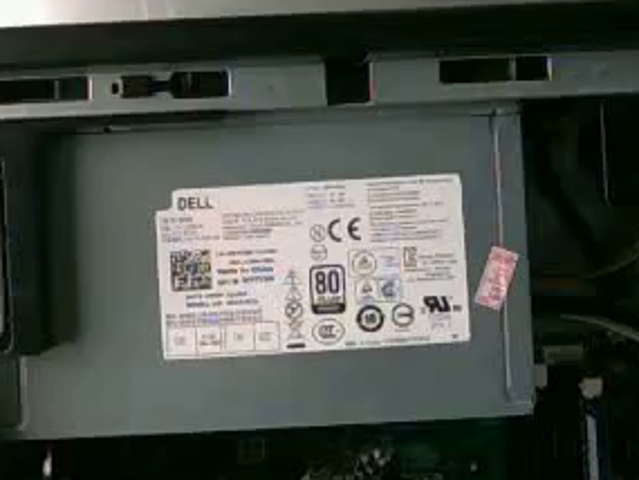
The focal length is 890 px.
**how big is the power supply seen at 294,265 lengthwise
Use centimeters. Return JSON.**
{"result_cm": 12.5}

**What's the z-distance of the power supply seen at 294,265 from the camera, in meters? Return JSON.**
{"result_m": 0.222}

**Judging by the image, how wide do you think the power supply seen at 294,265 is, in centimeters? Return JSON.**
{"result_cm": 7.7}

